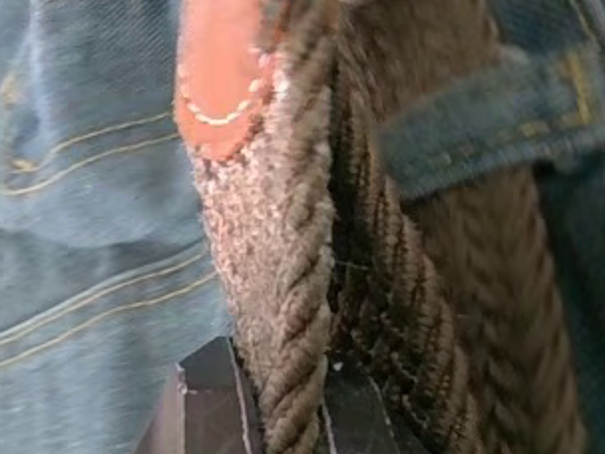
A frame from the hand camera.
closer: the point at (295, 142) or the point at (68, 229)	point at (295, 142)
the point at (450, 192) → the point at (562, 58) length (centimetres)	2.7
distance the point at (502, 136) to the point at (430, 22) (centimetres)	1.7
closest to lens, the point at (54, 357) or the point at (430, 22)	point at (430, 22)
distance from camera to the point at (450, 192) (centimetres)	9.7
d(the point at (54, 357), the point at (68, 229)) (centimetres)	3.2
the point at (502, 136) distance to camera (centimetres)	10.0
